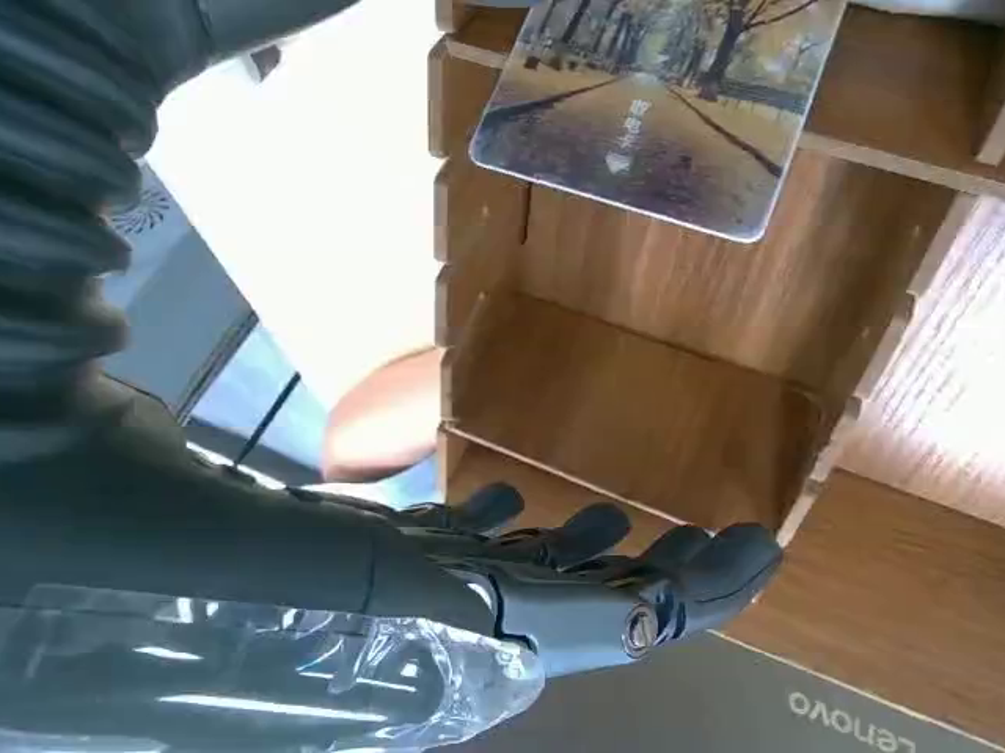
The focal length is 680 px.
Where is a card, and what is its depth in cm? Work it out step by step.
Position in the image: (652, 101)
Edge pixels: (518, 41), (801, 124)
Size in the image = sqrt((801 - 518)^2 + (124 - 41)^2) = 295 px
Actual size: about 6.1 cm
Depth = focal length * actual size / size in the image = 680 * 6.1 / 295 = 14.1 cm
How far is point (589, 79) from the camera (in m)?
0.14
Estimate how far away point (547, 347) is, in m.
0.22
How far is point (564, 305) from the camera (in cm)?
22.7
